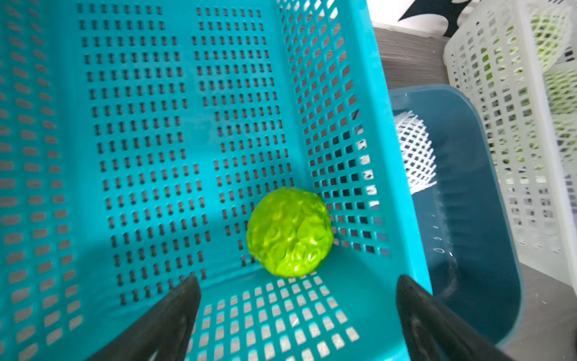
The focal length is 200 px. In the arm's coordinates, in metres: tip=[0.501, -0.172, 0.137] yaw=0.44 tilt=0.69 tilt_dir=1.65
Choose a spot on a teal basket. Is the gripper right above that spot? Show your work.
Teal basket: pixel (376, 103)
Spot straight below the gripper: (274, 262)
Error right in the image ~ 0.056 m
Error up in the image ~ 0.096 m
Image right, in the arm's axes = (cos(yaw), sin(yaw)) = (cos(0.44), sin(0.44)) = (0.905, 0.426)
Image up, in the arm's axes = (-sin(yaw), cos(yaw)) = (-0.426, 0.905)
Move = error right * image right + error up * image up = 0.056 * (0.905, 0.426) + 0.096 * (-0.426, 0.905) = (0.010, 0.111) m
Target = tip + move = (0.501, -0.172) + (0.010, 0.111) = (0.511, -0.061) m
Distance to move = sqrt(0.010**2 + 0.111**2) = 0.111 m
Lined up (within 0.02 m)? 0.111 >= 0.02, so no
